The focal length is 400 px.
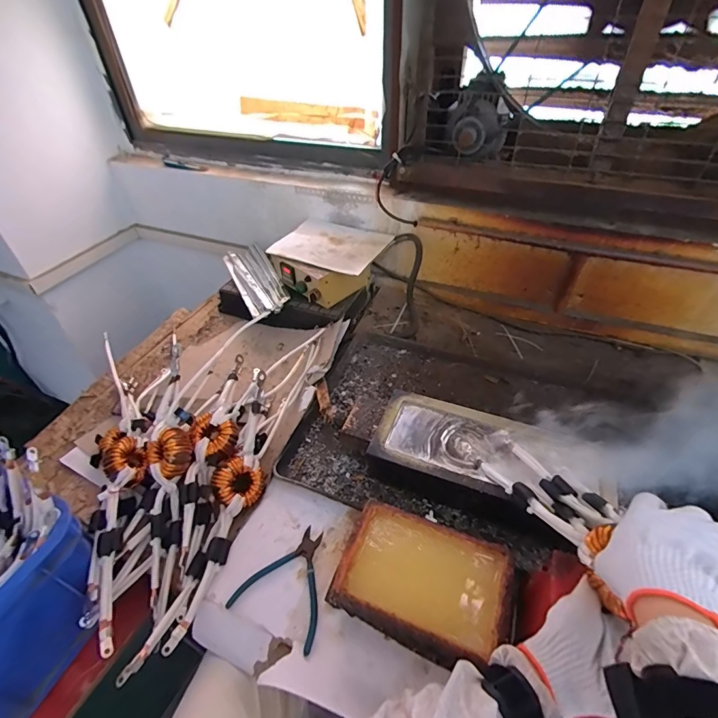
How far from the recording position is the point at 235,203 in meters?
1.137

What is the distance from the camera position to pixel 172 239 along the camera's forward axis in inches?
50.98

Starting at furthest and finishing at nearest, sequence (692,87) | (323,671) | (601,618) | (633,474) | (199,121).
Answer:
(199,121) > (692,87) > (633,474) > (323,671) > (601,618)

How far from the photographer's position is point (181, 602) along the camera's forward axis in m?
0.532

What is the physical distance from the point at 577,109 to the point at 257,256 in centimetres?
88.6

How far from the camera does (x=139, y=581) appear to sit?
0.581 m

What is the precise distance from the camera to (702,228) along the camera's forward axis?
0.735 meters

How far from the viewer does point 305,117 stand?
99.7cm

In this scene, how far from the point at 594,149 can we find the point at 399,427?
640 mm

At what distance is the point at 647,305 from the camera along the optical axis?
85.5 cm

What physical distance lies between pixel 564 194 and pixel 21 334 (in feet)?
5.572

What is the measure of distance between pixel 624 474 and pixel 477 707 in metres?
0.364

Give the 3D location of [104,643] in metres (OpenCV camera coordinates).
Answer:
(-0.312, 0.348, 0.485)

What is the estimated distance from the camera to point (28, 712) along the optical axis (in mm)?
512

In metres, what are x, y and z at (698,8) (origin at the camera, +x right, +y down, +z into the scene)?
(0.505, -0.521, 0.587)

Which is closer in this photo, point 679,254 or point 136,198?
point 679,254

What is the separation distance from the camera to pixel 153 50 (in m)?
1.053

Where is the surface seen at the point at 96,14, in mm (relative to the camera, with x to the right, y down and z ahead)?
(-695, -910, 1046)

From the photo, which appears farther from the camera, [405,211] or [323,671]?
[405,211]

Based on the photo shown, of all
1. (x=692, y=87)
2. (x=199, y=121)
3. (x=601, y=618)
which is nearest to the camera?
(x=601, y=618)

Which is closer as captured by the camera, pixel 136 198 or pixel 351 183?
pixel 351 183

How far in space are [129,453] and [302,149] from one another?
0.843m

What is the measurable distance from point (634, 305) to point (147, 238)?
4.545ft
